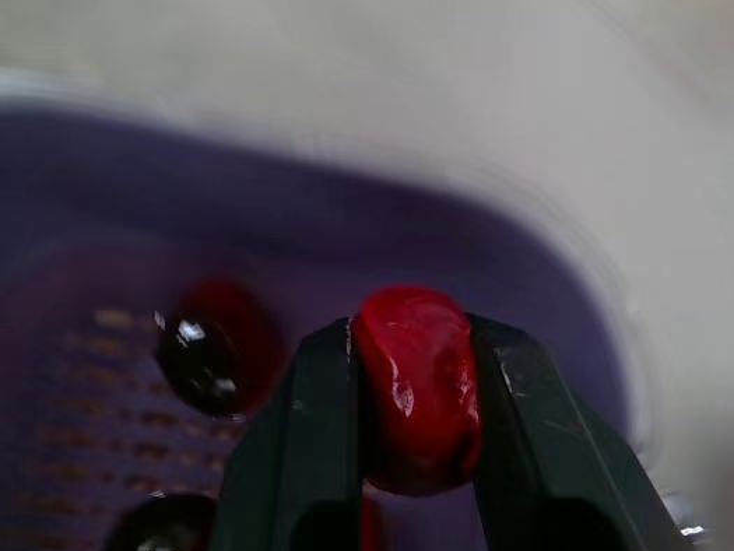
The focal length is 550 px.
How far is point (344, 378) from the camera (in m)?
0.071
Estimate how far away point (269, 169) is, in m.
0.109
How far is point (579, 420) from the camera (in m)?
0.064
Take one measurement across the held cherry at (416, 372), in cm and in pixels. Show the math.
True size ≈ 3.0 cm
Edges: (409, 285), (427, 494)
Size in the image = √((427 − 409)² + (494 − 285)²) = 210 px
